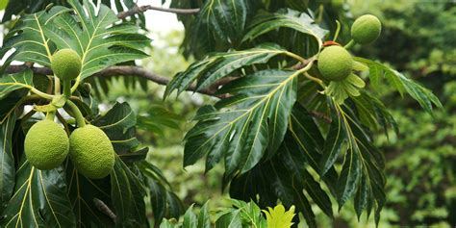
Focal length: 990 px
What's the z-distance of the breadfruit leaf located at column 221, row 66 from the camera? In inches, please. ~126.1 inches.
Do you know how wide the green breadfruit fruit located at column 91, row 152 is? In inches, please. ~4.3 inches.
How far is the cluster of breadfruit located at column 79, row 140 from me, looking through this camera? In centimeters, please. ~252.5 centimeters.
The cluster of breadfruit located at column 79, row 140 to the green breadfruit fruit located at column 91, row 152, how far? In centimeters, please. ~4.8 centimeters.
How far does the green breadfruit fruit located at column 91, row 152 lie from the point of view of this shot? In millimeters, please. ~2508 millimeters.
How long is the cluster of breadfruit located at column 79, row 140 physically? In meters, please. ~0.307 meters.
